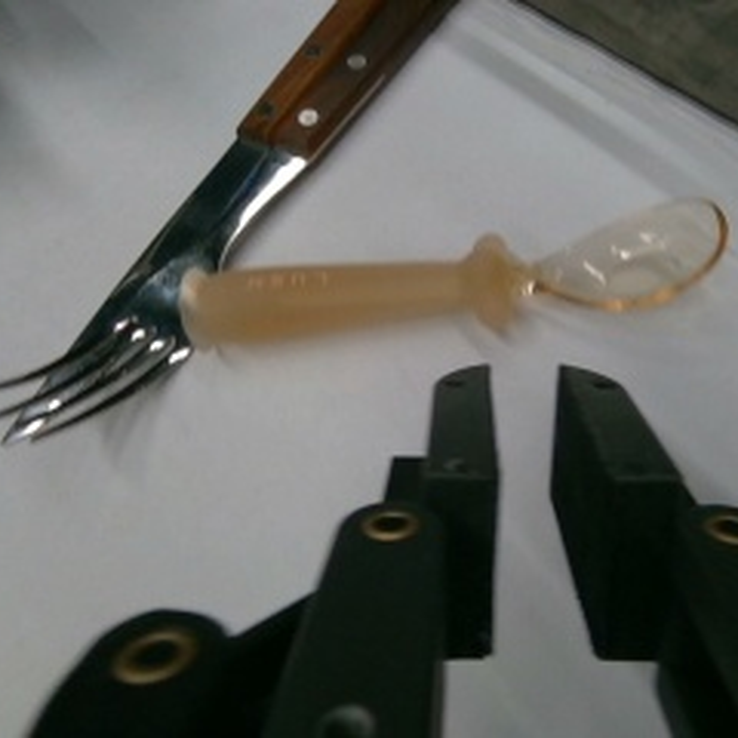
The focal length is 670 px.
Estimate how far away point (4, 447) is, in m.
0.167
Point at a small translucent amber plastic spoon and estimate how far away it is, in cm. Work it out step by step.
Pixel: (634, 265)
Edges: (187, 324), (722, 245)
Span in the image = √((722 − 187)² + (324 − 245)²) = 541 px
True span ≈ 13.2 cm
Distance from the camera = focal length × true span / span in the image = 670 × 13.2 / 541 = 16.3 cm
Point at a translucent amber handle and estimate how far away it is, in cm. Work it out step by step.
Pixel: (250, 305)
Edges: (182, 299), (522, 281)
Span in the image = √((522 − 182)² + (299 − 281)²) = 340 px
True span ≈ 8.1 cm
Distance from the camera = focal length × true span / span in the image = 670 × 8.1 / 340 = 16.0 cm
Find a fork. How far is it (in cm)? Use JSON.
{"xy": [130, 349], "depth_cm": 17.0}
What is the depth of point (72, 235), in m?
0.201
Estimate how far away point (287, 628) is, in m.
0.066
